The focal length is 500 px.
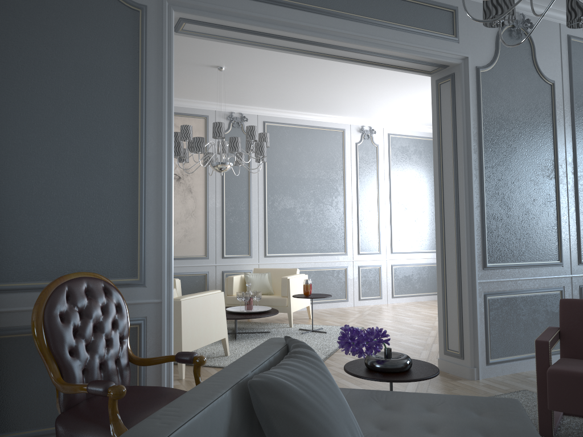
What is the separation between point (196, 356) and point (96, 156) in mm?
1079

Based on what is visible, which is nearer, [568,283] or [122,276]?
[122,276]

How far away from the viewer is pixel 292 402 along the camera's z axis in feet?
3.35

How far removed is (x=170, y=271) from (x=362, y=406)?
125 centimetres

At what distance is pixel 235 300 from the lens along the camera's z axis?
576cm

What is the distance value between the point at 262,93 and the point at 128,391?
14.9ft

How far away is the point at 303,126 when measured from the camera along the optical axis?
7.08m

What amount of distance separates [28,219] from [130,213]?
45 cm

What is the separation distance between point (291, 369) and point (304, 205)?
5.92 meters

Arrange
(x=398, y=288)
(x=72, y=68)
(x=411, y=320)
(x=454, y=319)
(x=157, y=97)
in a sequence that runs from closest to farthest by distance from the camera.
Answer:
(x=72, y=68) → (x=157, y=97) → (x=454, y=319) → (x=411, y=320) → (x=398, y=288)

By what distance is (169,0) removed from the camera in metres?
2.67

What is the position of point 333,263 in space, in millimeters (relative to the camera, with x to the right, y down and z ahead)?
(595, 768, 7173)

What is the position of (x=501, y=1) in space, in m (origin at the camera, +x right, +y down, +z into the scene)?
(0.79, -0.78, 1.89)

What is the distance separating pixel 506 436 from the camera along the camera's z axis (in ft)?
4.95

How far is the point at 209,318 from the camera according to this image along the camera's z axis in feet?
12.9

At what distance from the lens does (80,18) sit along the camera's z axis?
8.11 ft

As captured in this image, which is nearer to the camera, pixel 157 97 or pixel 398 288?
pixel 157 97

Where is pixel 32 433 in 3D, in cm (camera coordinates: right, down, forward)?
(-116, 101, 226)

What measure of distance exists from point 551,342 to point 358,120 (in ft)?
17.6

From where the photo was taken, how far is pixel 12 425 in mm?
2243

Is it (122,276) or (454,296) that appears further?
(454,296)

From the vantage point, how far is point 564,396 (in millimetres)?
2247

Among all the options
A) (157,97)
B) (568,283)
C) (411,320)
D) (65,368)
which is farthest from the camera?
(411,320)
